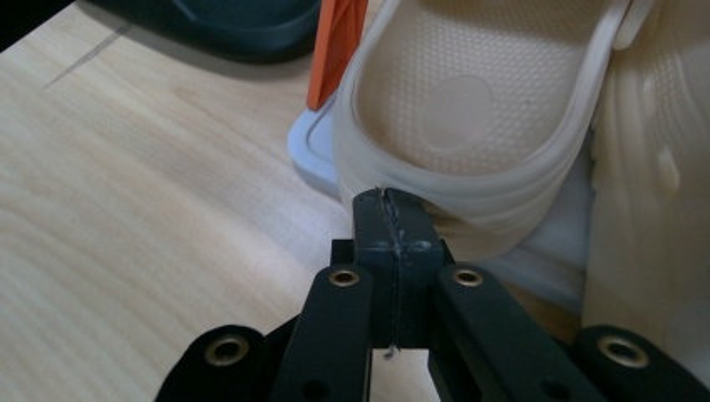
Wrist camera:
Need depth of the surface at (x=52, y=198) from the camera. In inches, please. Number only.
7.6
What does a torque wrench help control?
How tightly a bolt is turned
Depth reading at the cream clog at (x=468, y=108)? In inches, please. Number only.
4.8
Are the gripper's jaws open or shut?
Shut, or nearly so
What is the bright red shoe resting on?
There's no bright red shoe; the footwear in view is cream.
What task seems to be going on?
Possibly picking up or arranging footwear
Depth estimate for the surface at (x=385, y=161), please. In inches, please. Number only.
3.6
